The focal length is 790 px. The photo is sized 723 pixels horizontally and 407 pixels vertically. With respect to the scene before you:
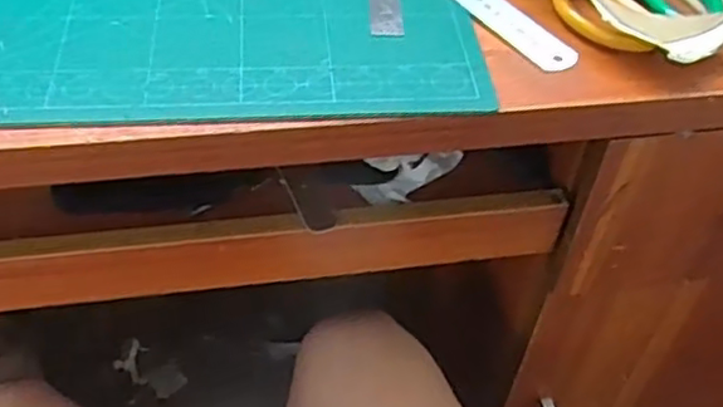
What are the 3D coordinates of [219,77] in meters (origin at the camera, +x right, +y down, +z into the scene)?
(-0.078, -0.070, 0.434)

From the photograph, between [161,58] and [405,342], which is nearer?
[161,58]

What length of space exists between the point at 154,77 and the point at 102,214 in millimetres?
128

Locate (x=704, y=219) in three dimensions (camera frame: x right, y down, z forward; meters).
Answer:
(0.242, 0.011, 0.552)

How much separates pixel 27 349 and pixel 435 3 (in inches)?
28.55

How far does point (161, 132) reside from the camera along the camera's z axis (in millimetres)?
412

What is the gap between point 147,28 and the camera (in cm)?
46.0

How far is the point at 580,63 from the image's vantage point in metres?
0.47

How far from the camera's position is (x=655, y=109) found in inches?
17.78

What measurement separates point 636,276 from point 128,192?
1.217 ft

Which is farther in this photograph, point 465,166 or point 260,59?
point 465,166

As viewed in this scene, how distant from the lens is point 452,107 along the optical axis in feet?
1.42

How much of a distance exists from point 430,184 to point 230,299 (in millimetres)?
690

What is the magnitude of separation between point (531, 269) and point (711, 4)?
23.4 centimetres

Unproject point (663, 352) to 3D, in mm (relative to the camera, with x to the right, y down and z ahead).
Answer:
(271, 134, 708)

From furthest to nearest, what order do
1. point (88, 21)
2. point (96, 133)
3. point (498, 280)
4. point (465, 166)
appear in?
point (498, 280), point (465, 166), point (88, 21), point (96, 133)

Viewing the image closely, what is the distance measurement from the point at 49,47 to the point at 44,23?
0.078 ft

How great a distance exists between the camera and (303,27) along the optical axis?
1.538ft

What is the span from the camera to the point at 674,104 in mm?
449

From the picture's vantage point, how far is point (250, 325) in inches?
46.19

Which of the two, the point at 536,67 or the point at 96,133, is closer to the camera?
the point at 96,133

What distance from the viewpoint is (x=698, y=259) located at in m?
0.59

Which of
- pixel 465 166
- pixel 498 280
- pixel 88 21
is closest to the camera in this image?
pixel 88 21
